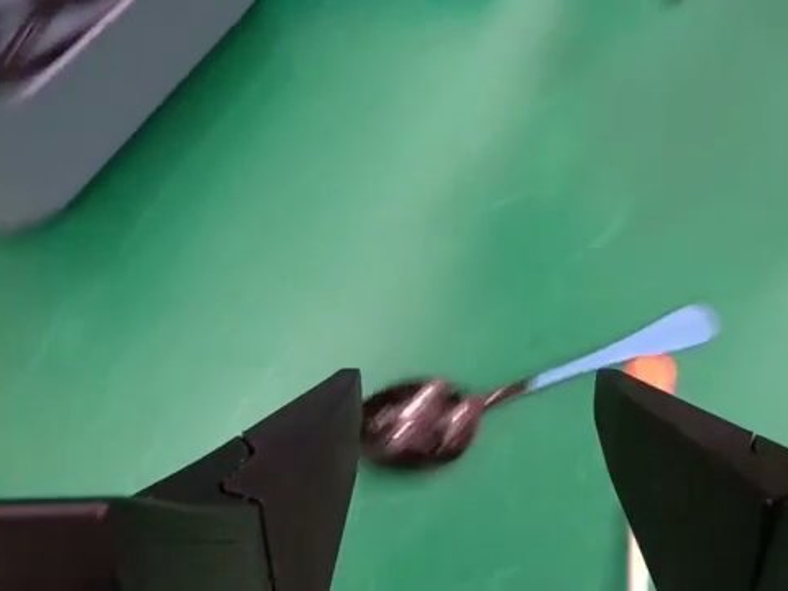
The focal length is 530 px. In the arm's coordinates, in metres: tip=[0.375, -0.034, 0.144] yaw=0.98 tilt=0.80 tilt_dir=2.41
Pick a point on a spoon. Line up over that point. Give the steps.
Spoon: pixel (422, 417)
Where the gripper would land: (415, 470)
Gap right in the image ≈ 0.002 m
Gap up in the image ≈ 0.021 m
Image right, in the arm's axes = (cos(yaw), sin(yaw)) = (cos(0.98), sin(0.98)) = (0.557, 0.830)
Image up, in the arm's axes = (-sin(yaw), cos(yaw)) = (-0.830, 0.557)
Move = gap right × image right + gap up × image up = 0.002 × (0.557, 0.830) + 0.021 × (-0.830, 0.557) = (-0.016, 0.013) m
New position = tip + move = (0.375, -0.034) + (-0.016, 0.013) = (0.359, -0.021) m
Length of the move = √((-0.016)² + 0.013²) = 0.021 m
Already lined up (within 0.02 m)? 0.021 ≥ 0.02, so no
